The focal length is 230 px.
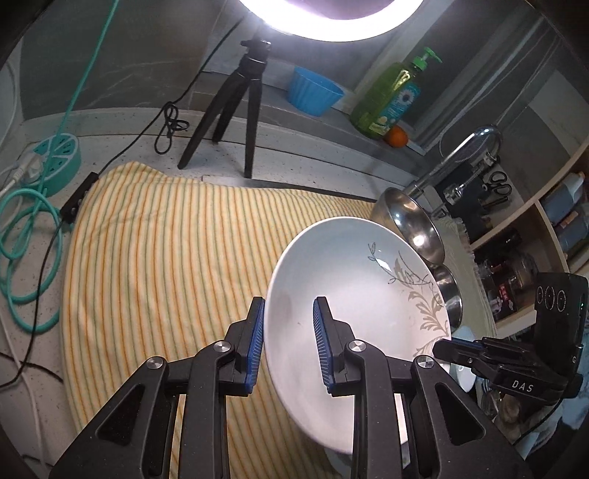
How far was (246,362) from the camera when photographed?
0.236 ft

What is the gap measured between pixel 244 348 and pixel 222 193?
0.223 m

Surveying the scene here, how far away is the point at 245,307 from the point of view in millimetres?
203

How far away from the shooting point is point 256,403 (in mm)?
161

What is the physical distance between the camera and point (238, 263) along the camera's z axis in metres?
0.224

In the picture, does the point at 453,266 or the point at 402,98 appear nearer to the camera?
the point at 402,98

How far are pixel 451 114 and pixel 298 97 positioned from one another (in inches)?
24.46

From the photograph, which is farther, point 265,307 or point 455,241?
point 455,241

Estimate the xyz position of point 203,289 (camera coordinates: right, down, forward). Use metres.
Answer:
(-0.080, 0.040, 0.193)

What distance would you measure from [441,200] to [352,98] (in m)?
0.462

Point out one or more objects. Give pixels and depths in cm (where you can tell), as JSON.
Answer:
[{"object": "striped cloth", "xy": [165, 258], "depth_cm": 19.0}, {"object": "teal power strip", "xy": [55, 162]}, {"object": "tripod", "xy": [251, 116], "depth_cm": 25.6}, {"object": "blue cup", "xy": [313, 92], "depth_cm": 33.9}]

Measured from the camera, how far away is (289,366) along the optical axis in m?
0.124

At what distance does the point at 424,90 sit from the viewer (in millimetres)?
512

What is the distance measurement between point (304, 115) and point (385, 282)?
341 mm

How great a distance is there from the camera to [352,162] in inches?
19.77

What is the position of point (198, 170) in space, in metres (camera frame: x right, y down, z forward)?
(-0.137, -0.111, 0.306)

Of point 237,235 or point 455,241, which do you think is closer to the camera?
point 237,235

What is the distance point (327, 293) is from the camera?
0.559ft
